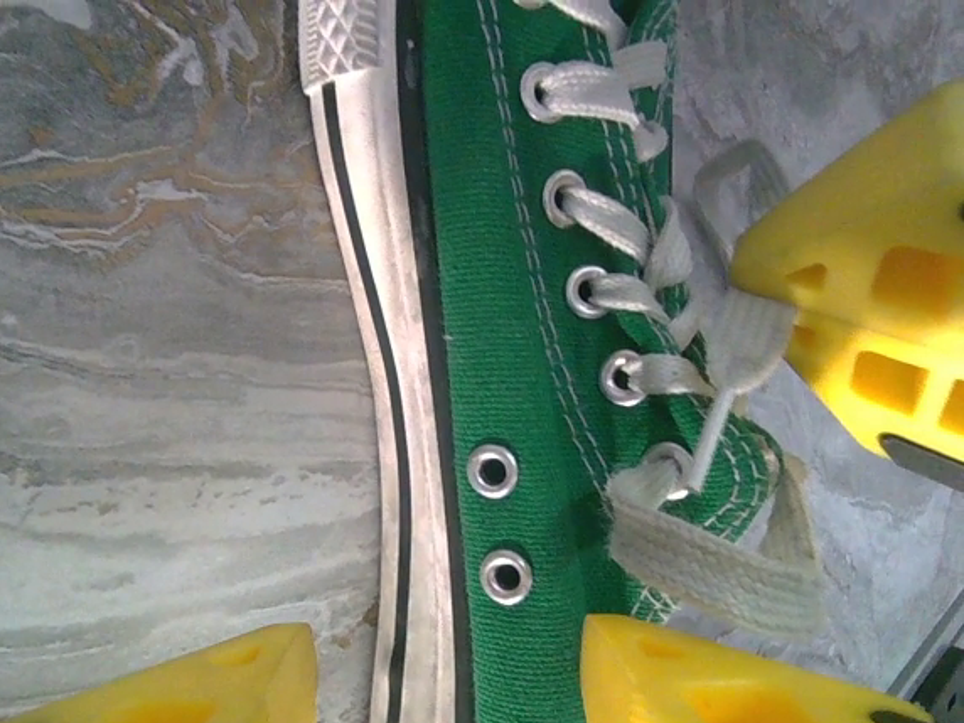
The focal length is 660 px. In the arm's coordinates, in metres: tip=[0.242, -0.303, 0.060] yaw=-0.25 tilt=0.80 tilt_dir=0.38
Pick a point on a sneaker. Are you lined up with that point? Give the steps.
Sneaker: pixel (494, 130)
Where the gripper would land if it went straight down: (294, 586)
Error right in the image ~ 0.015 m
Error up in the image ~ 0.079 m
Image right, in the arm's axes = (cos(yaw), sin(yaw)) = (cos(-0.25), sin(-0.25)) = (0.969, -0.247)
Image up, in the arm's axes = (-sin(yaw), cos(yaw)) = (0.247, 0.969)
Move = error right * image right + error up * image up = 0.015 * (0.969, -0.247) + 0.079 * (0.247, 0.969) = (0.034, 0.073) m
New position = tip + move = (0.242, -0.303) + (0.034, 0.073) = (0.276, -0.230) m
Distance to move = sqrt(0.034**2 + 0.073**2) = 0.081 m
Lined up (within 0.02 m)? 0.081 >= 0.02, so no
